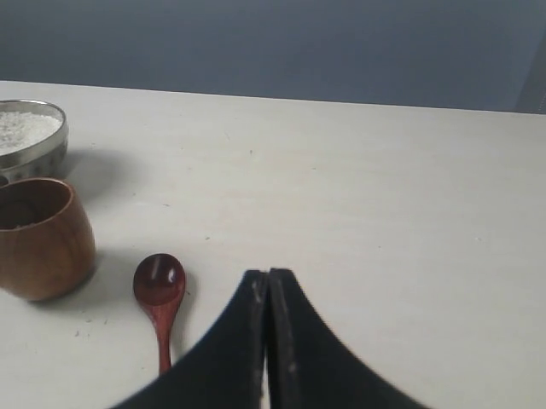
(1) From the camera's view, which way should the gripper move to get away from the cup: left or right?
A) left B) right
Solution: B)
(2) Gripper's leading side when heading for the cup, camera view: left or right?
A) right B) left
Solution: B)
